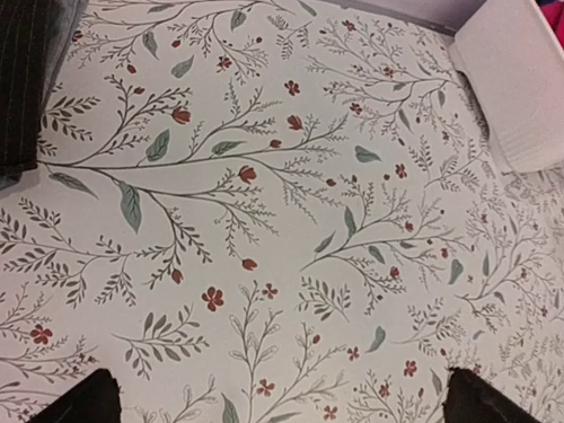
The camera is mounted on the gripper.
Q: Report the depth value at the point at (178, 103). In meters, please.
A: 0.308
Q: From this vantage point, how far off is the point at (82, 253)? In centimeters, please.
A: 24.5
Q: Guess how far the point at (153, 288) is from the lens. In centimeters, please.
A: 25.9
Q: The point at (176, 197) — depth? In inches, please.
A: 11.2
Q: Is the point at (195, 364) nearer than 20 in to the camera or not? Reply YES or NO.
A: YES
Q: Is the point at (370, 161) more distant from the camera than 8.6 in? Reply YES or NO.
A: YES
